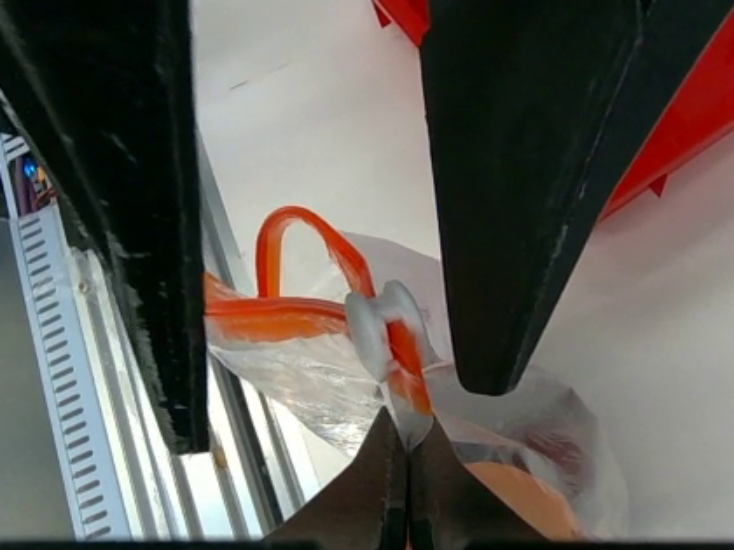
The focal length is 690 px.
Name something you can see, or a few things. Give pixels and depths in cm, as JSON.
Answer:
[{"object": "small white slider", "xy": [380, 322], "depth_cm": 11.6}]

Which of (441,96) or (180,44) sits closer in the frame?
(180,44)

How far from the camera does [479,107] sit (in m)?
0.11

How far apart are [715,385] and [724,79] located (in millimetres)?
198

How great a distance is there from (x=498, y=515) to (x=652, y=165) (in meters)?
0.32

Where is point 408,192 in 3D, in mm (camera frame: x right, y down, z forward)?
(29, -56, 478)

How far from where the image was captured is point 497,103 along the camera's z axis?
4.27 inches

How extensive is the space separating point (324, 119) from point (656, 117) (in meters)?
0.44

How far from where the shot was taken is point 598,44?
0.284 ft

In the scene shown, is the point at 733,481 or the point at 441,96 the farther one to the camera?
the point at 733,481

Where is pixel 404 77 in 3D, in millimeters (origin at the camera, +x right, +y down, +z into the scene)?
(28, -142, 508)

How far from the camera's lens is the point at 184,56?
0.07 meters

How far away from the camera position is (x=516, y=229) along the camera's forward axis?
107 mm

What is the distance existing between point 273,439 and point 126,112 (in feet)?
1.31

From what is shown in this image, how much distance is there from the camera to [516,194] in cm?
10.6

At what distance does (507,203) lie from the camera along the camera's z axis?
10.9 centimetres

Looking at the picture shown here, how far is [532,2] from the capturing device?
0.10 meters
